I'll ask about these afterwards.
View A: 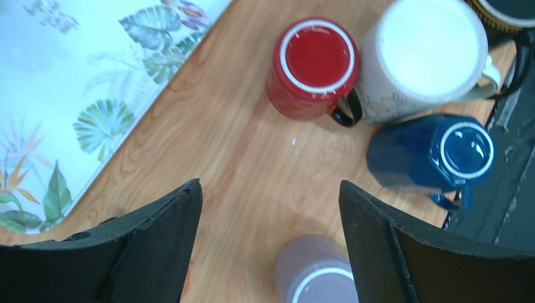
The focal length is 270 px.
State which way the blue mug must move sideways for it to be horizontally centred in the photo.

left

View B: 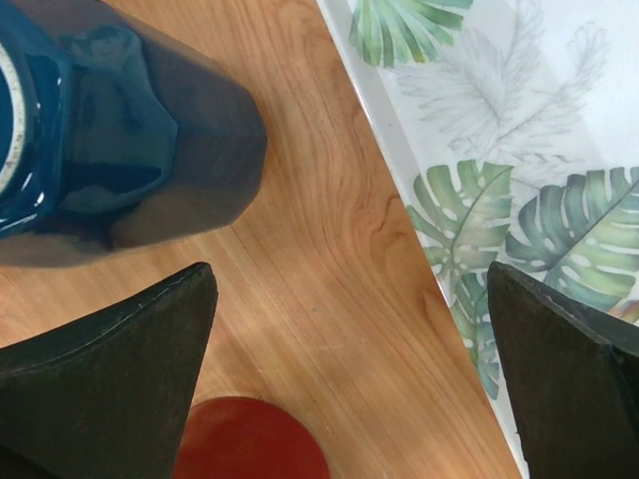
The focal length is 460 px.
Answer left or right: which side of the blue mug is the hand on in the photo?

right

